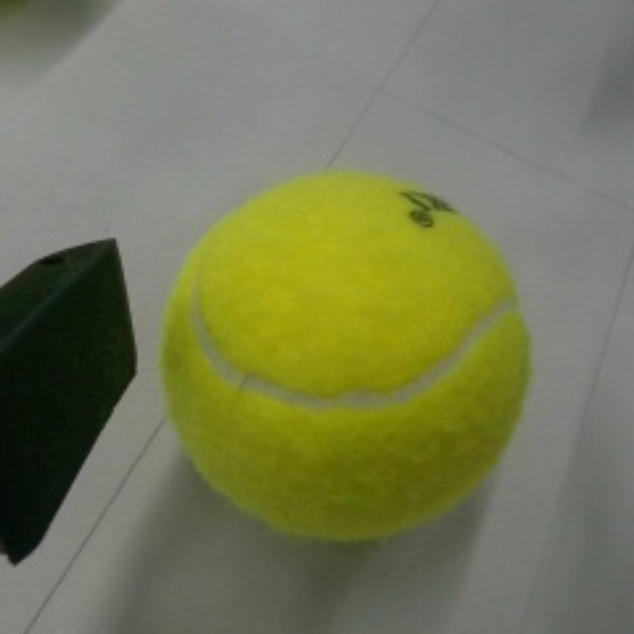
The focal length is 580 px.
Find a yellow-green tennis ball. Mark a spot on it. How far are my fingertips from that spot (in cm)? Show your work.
Where the fingertips would meet: at (376, 292), depth ≈ 10.8 cm
Yellow-green tennis ball: at (344, 350), depth ≈ 7.8 cm
Forward = object depth - fingertip depth = 7.8 - 10.8 = -3.0 cm
Right of the fingertips ≈ -0.6 cm
Down from the fingertips ≈ 0.9 cm
Total distance = √(forward² + right² + down²) = √((-3.0)² + (-0.6)² + 0.9²) = 3.2 cm
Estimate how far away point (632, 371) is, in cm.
15.4
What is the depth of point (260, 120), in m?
0.173
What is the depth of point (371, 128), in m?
0.178
